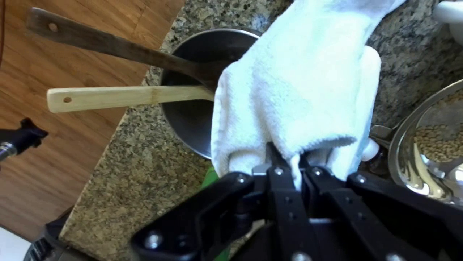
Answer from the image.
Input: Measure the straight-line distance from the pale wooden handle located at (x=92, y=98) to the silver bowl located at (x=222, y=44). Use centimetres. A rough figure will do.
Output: About 17 cm.
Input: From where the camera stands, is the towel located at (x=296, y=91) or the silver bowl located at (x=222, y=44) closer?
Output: The nearer one is the towel.
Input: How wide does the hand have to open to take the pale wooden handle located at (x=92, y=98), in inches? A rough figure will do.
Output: roughly 1 in
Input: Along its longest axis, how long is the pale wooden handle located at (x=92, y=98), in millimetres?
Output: I make the pale wooden handle located at (x=92, y=98) about 199 mm.
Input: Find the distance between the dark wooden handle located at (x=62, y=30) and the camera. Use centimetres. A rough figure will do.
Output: That's 25 cm.
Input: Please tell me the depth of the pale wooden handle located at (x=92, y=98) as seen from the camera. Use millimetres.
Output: Estimated at 304 mm.
